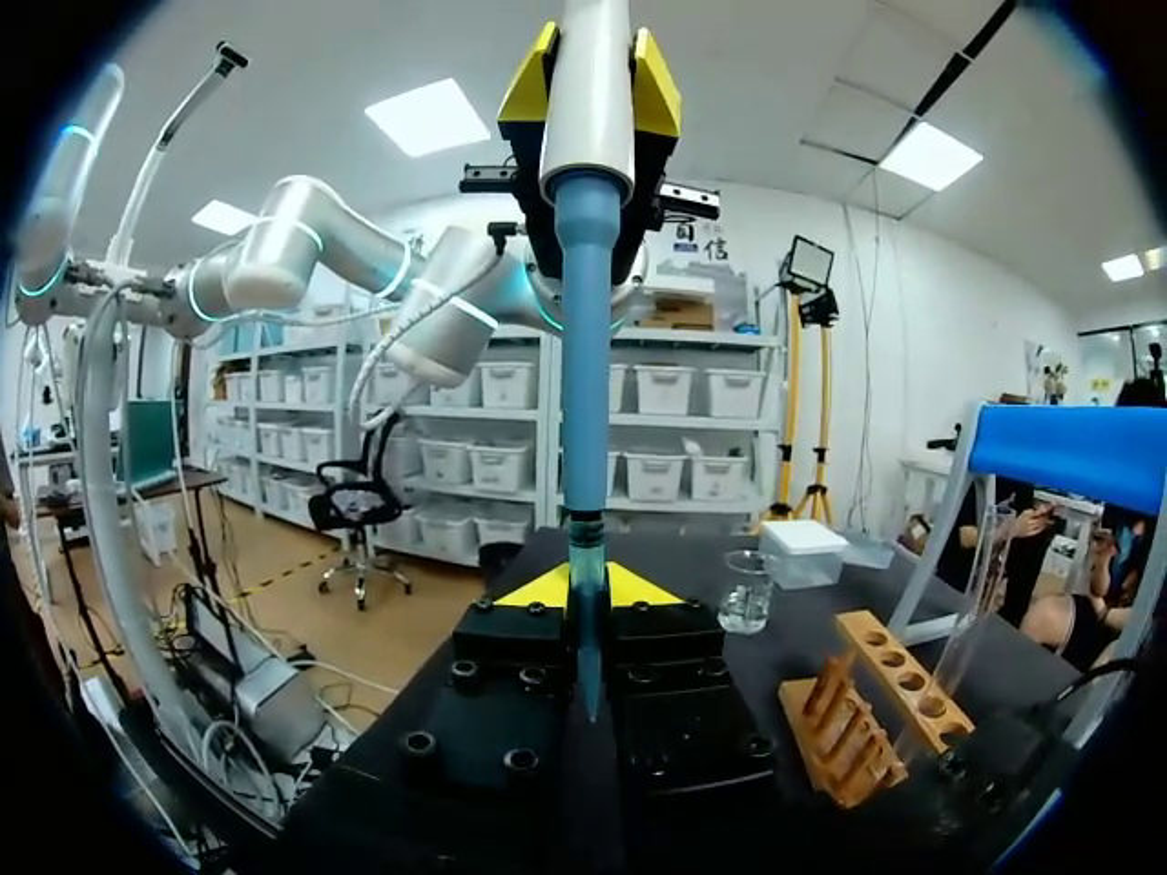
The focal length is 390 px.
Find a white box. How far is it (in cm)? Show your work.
Position in the image: (662, 383)
Edges: (639, 390), (690, 390)
Size in pixels = 690 - 639 = 51 px
Real size: about 24.8 cm
Distance = focal length * real size / size in pixels = 390 * 24.8 / 51 = 189.6 cm
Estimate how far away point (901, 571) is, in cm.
43.9
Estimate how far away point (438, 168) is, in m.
2.136
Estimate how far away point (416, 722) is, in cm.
20.7
